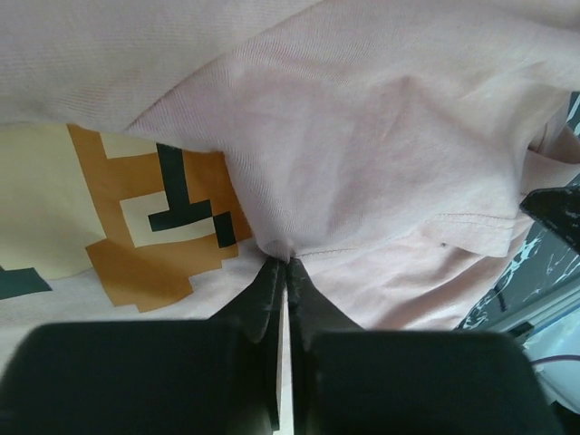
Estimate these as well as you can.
What distance separates pixel 231,91 from pixel 178,27 (centimetres)? Reply in plain English.
About 2.1 centimeters, straight-line.

Tell me how far it is between pixel 562,121 and pixel 379,124. (in centimetres) Reply in plain English.
14.1 centimeters or so.

how far away is pixel 513,214 from pixel 141,260
(in centimetres) Reply in plain English.
About 17.5 centimeters, straight-line.

